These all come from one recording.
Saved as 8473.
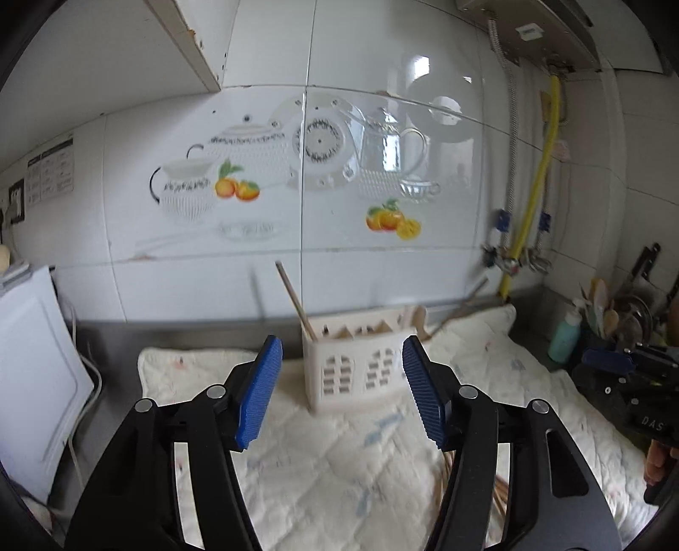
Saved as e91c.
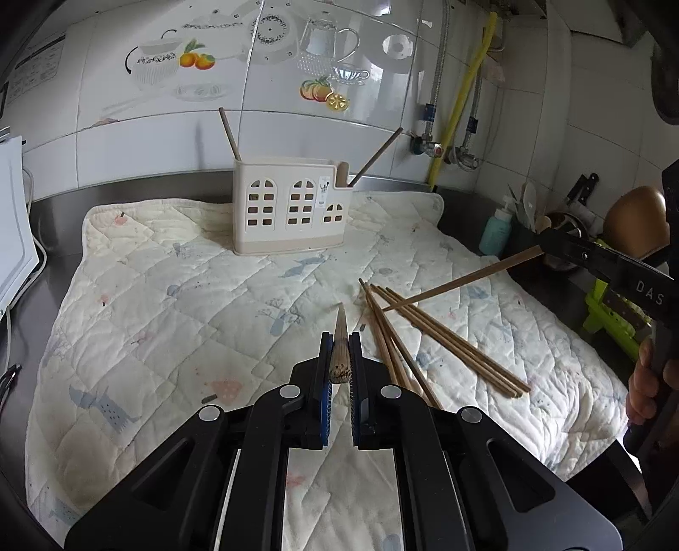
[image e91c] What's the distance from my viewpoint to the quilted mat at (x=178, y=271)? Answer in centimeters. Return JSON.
{"estimate_cm": 31.2}
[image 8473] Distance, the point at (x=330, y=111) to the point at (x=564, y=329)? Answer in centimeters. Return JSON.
{"estimate_cm": 65.6}
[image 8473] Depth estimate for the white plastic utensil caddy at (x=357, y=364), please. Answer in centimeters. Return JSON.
{"estimate_cm": 33.2}
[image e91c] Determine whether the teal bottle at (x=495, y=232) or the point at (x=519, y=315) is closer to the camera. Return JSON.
{"estimate": "point at (x=519, y=315)"}
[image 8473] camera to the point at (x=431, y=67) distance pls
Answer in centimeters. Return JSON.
{"estimate_cm": 32.7}
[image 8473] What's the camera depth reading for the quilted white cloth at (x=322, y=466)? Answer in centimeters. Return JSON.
{"estimate_cm": 26.7}
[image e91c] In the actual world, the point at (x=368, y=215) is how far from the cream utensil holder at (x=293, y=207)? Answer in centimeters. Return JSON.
{"estimate_cm": 20.8}
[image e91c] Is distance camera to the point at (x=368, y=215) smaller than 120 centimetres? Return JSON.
{"estimate": true}
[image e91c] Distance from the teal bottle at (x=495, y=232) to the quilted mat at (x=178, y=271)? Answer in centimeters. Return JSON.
{"estimate_cm": 66.0}
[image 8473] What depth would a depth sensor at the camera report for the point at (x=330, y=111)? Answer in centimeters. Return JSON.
{"estimate_cm": 32.5}
